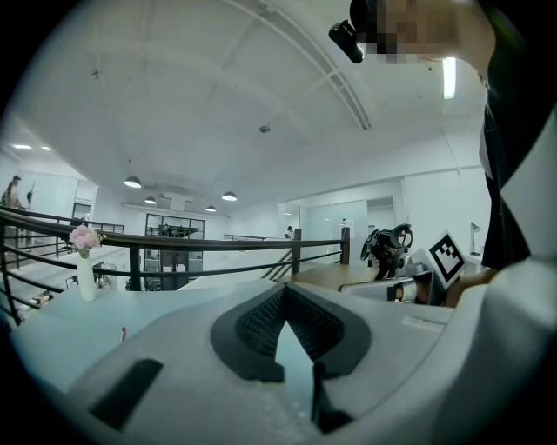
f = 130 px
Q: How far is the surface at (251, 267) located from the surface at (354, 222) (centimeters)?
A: 428
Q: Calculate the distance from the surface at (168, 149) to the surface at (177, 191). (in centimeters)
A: 271
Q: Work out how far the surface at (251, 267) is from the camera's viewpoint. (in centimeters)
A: 111
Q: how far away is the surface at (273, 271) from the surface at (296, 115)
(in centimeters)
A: 359
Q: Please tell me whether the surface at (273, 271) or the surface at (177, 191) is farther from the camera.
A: surface at (177, 191)
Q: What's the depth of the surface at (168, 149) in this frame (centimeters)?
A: 296
